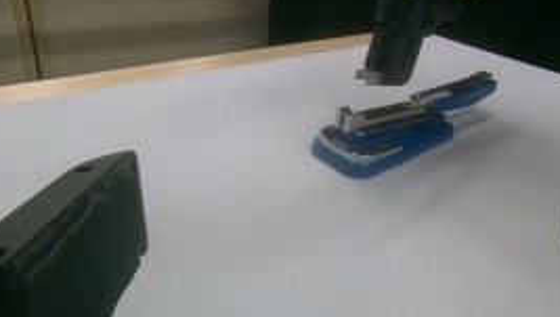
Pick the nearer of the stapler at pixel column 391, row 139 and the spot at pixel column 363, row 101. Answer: stapler at pixel column 391, row 139
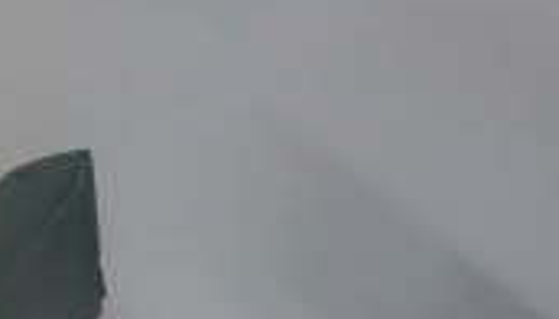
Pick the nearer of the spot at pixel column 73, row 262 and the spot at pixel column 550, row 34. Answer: spot at pixel column 73, row 262
